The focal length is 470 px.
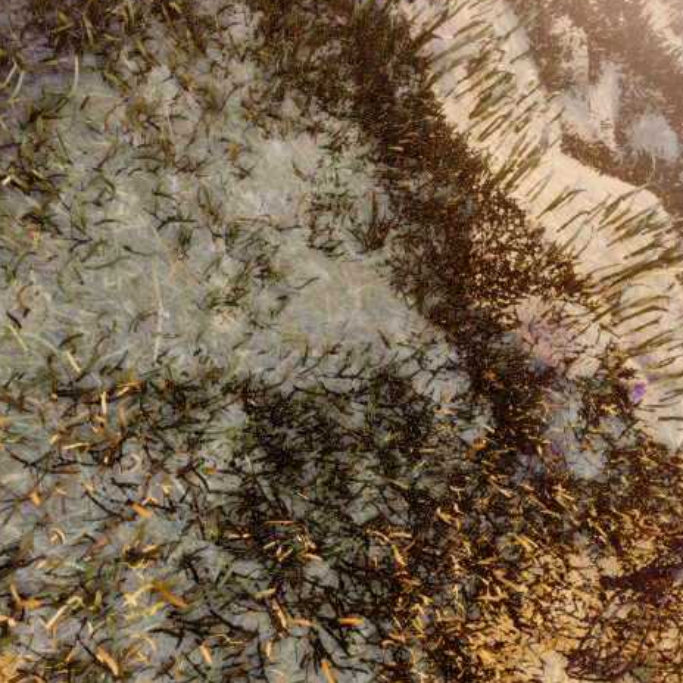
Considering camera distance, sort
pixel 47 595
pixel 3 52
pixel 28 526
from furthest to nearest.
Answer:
pixel 3 52
pixel 28 526
pixel 47 595

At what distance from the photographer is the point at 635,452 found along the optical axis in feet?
23.6

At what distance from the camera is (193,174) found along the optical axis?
4681 millimetres

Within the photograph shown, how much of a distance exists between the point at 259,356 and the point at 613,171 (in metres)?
13.8

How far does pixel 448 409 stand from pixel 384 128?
171 inches

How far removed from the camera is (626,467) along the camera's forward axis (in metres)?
7.73

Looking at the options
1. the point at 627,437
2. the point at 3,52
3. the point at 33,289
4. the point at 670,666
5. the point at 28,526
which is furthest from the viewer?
the point at 627,437

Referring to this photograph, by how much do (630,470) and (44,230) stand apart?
8.75 meters

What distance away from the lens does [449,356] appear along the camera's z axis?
6.12m

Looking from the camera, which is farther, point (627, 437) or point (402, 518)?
point (627, 437)

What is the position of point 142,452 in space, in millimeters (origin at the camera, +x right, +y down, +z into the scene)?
(-1453, 829, 3625)

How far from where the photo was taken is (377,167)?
23.9 feet

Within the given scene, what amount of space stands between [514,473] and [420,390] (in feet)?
6.42

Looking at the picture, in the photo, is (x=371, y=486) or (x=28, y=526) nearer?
(x=28, y=526)

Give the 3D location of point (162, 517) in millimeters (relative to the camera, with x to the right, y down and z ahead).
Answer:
(-1287, 1293, 3554)

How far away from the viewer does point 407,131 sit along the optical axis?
7.46 meters

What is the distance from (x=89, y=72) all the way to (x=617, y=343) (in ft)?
26.2

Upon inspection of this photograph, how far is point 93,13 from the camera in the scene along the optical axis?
4.86 meters

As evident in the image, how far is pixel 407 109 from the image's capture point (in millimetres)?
8293

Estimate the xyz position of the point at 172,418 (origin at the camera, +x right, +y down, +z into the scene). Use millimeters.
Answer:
(-1317, 622, 3881)

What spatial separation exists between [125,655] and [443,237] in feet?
21.4

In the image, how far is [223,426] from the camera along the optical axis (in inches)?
156

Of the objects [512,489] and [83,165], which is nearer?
[83,165]
